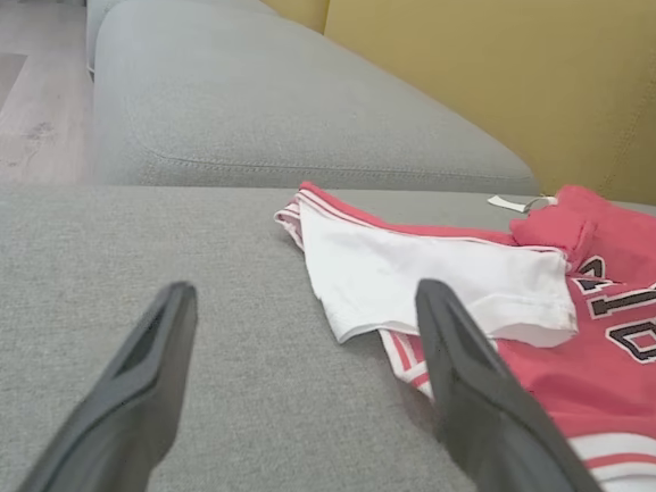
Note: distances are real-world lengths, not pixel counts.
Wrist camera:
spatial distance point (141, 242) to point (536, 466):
0.273 m
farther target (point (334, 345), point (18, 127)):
Point (18, 127)
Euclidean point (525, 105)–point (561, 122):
0.078 m
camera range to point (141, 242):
0.306 m
